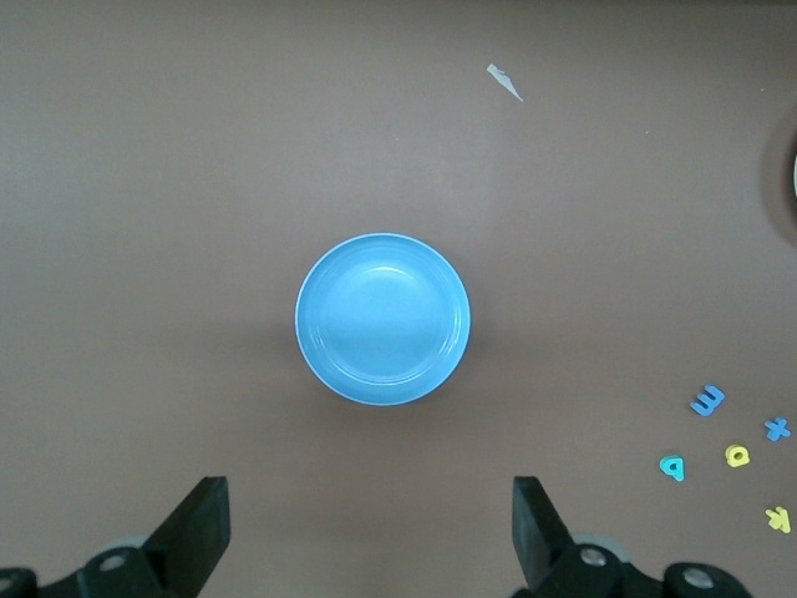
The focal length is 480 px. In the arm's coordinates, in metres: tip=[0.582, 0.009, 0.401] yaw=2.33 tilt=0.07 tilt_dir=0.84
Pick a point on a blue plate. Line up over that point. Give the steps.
Blue plate: at (382, 318)
Going straight down, the gripper lands at: (391, 304)
Offset right in the image ≈ -0.011 m
Offset up in the image ≈ -0.016 m
Image right, in the arm's axes = (cos(yaw), sin(yaw)) = (cos(2.33), sin(2.33)) = (-0.688, 0.725)
Image up, in the arm's axes = (-sin(yaw), cos(yaw)) = (-0.725, -0.688)
Move = offset right × image right + offset up × image up = -0.011 × (-0.688, 0.725) + (-0.016) × (-0.725, -0.688) = (0.019, 0.003) m
New position = tip + move = (0.582, 0.009) + (0.019, 0.003) = (0.601, 0.012) m
Distance to move = √(0.019² + 0.003²) = 0.019 m
Lined up already (within 0.02 m)? 0.019 < 0.02, so yes
